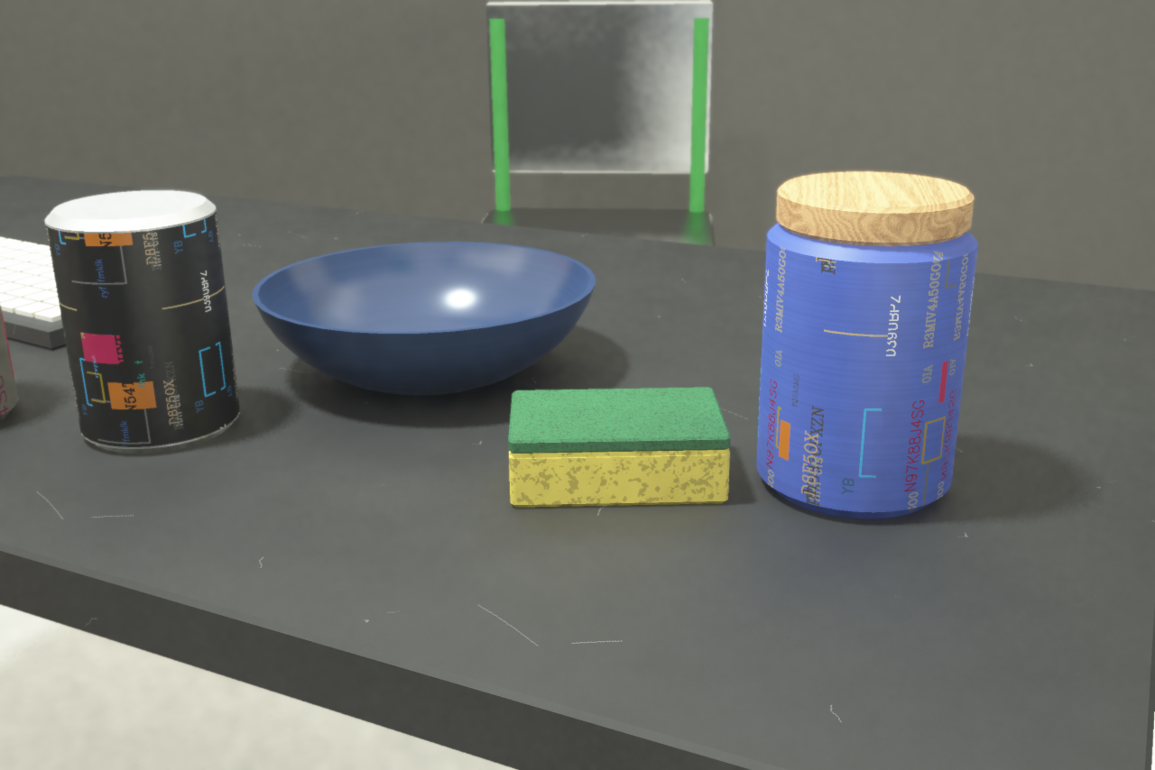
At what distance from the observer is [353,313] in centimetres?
69.0

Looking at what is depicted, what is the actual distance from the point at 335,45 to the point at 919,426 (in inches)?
102.53

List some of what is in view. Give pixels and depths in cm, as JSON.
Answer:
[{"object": "can", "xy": [144, 318], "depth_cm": 52.3}, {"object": "jar", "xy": [864, 341], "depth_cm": 44.7}]

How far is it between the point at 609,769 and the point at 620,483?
14.8 centimetres

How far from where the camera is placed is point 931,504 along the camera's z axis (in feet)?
1.609

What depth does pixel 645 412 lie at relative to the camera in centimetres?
50.7

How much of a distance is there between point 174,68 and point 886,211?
9.086 feet

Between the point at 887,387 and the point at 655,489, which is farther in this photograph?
the point at 655,489

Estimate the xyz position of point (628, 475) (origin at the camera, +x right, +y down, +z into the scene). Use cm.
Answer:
(2.1, 3.7, 48.6)

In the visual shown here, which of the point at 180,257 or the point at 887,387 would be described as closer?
the point at 887,387

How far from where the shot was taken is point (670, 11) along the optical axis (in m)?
2.176

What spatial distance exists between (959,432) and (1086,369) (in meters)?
0.129

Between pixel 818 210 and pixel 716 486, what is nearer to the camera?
pixel 818 210

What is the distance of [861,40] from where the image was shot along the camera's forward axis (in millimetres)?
2721

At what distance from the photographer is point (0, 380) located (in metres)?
0.577

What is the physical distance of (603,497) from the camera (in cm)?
48.9

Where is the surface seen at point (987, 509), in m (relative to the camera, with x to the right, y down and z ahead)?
(0.169, 0.051, 0.485)

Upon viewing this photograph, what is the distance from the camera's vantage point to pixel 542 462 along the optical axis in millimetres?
483
